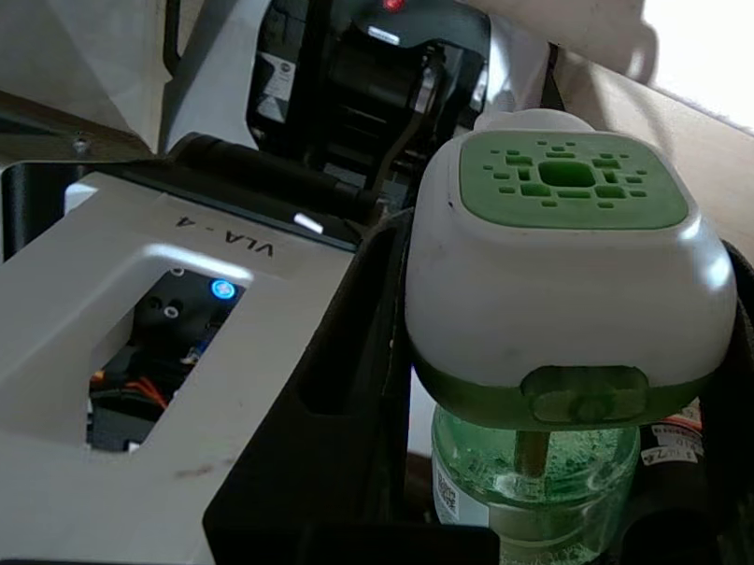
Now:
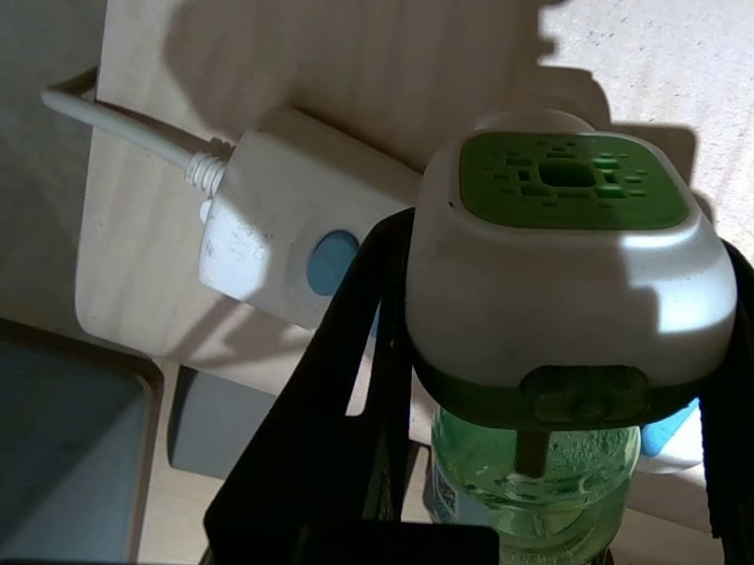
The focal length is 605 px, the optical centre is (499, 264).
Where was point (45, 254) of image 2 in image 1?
[26, 19]
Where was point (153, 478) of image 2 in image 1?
hidden
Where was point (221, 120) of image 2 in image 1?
out of view
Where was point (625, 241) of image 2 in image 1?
moved
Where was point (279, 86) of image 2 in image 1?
out of view
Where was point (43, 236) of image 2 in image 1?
out of view
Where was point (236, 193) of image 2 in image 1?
out of view
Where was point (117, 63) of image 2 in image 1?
out of view
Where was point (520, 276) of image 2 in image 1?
moved
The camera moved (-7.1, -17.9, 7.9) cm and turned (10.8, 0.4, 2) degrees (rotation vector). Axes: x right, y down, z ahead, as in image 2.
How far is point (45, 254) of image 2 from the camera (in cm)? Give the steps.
Same point in image 1: (26, 19)
Lens distortion: small
Without the rotation = (26, 19) rotated by (-10.8, -0.4, -2) degrees = (38, 158)
Parallax in y = 158 − 254 = -96 px
Pixels from centre = 158 − 264 = -106 px
Depth = (focal length × move down − pixels from centre × move ahead) ÷ parallax = (605 × (-17.9) − (-106) × 7.9) ÷ (-96) = (-10829.5 − (-837.4)) ÷ (-96) = -9992.1 ÷ (-96) = 104.1 cm
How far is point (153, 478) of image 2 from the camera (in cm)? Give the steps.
Same point in image 1: hidden, so can't triangulate
Depth by eye ≈ 120.7 cm
